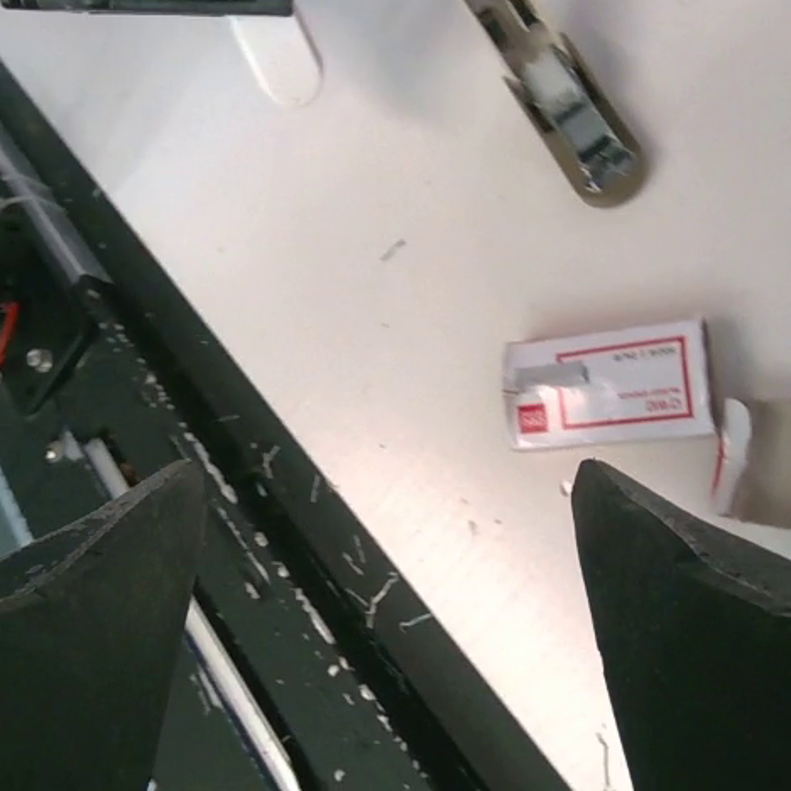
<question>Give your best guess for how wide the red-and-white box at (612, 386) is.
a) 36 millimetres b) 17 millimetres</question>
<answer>a</answer>
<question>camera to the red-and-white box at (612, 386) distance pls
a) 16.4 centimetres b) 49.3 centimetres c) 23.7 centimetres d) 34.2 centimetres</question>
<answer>c</answer>
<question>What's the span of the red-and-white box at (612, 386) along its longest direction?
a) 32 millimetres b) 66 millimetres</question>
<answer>b</answer>
